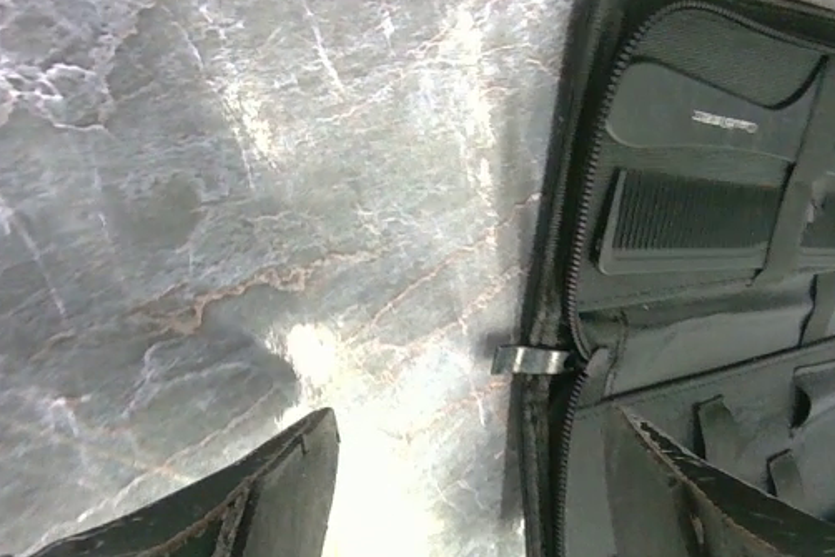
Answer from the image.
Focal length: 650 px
- What forward distance along the tool axis separates the fingertips from the black case at (760, 150)?
- 0.092 m
- What left-right shift would put the TCP in line with the black case at (760, 150)?
- Right: 0.089 m
